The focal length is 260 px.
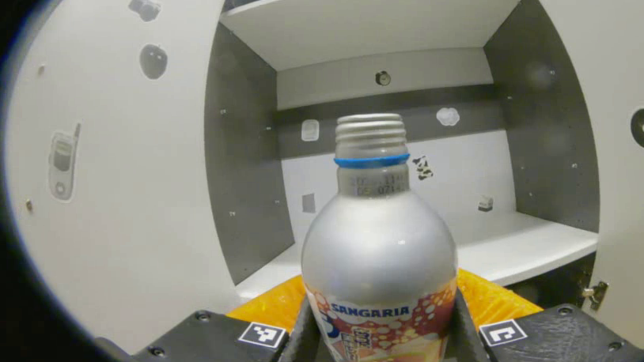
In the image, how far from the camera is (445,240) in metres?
0.08

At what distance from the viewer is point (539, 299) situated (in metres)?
0.28

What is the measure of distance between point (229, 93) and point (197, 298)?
0.31 m

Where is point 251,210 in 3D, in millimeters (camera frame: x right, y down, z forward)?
(-113, 54, 389)

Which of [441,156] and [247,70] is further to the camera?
[441,156]

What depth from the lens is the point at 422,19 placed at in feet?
1.07

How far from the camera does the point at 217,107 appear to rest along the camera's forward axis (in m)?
0.31

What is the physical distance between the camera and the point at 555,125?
0.24 metres

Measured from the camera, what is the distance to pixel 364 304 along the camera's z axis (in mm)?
70

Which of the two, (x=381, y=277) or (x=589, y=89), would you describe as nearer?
(x=381, y=277)

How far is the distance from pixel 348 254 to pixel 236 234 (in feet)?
0.96

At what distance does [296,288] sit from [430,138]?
1.430 ft

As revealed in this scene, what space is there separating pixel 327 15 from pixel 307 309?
423 mm

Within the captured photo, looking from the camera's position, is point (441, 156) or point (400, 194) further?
point (441, 156)

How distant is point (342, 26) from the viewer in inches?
14.13

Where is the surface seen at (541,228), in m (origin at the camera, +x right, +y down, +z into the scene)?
(0.334, 0.099, 0.281)

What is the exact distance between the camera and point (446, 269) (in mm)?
74
